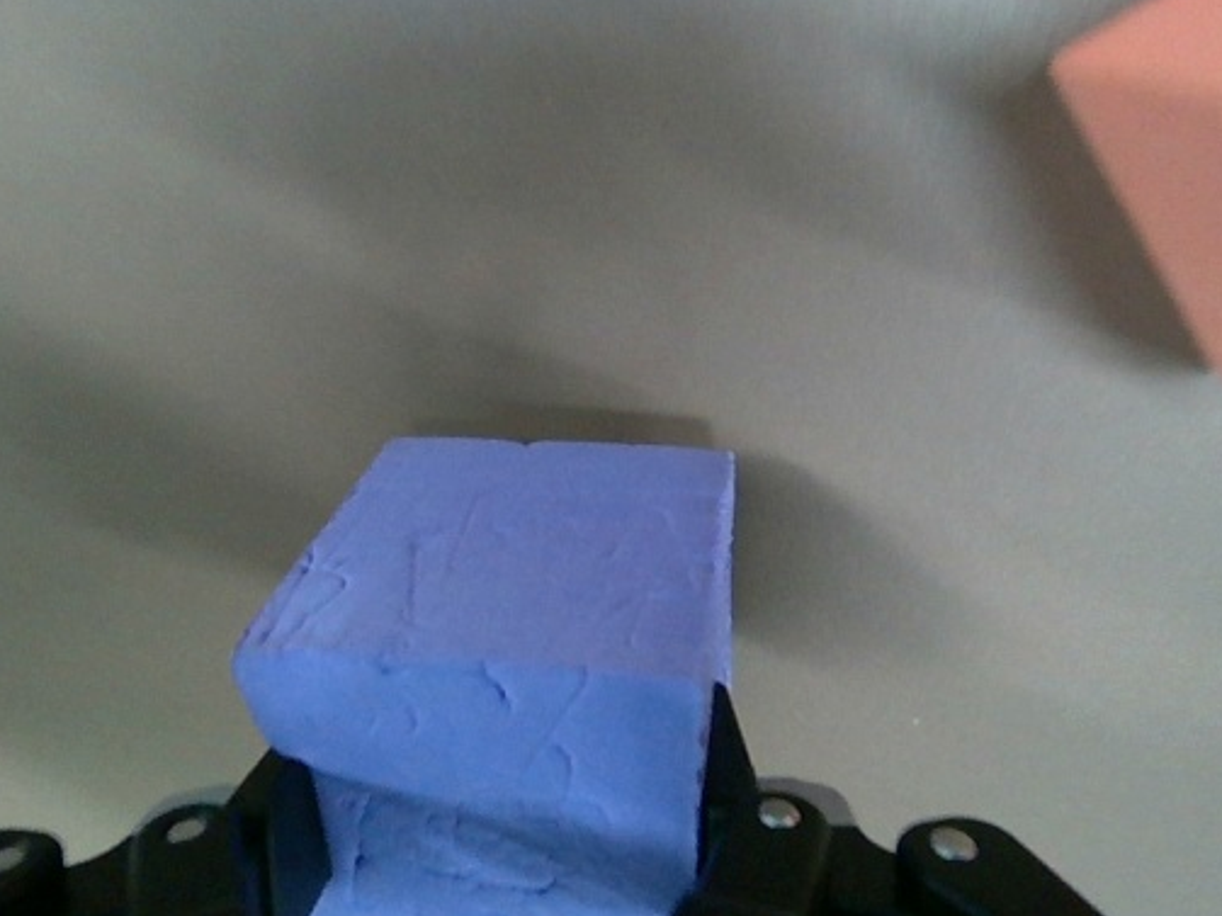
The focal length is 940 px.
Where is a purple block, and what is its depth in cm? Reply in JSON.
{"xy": [491, 654], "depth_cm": 11.6}
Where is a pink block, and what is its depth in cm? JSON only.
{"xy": [1211, 98], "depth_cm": 9.1}
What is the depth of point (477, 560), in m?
0.135
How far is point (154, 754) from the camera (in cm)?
23.4
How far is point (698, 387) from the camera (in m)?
0.168
